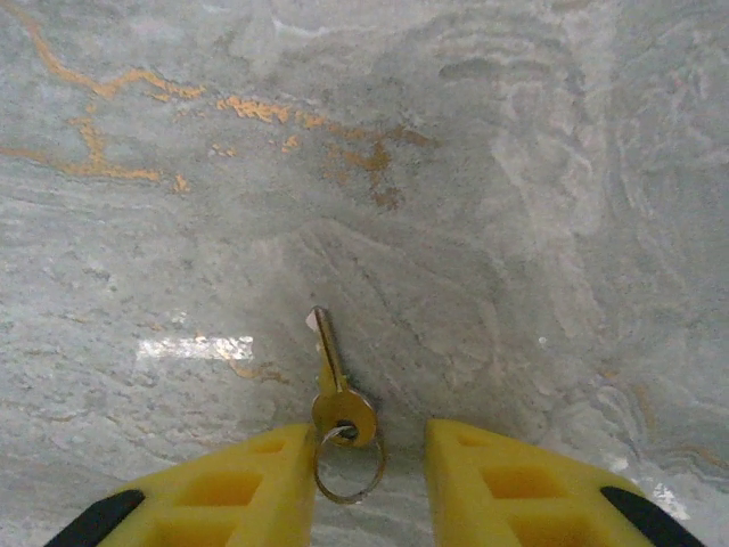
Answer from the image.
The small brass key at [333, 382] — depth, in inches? Around 3.5 in.
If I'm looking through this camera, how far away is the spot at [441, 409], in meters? Around 0.091 m.
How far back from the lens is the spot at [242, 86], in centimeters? Around 7.4 cm.
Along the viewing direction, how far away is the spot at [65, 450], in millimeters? Around 102 mm.
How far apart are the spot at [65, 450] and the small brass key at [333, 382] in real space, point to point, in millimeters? Around 67 mm.
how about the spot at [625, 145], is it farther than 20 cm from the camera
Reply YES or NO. NO.
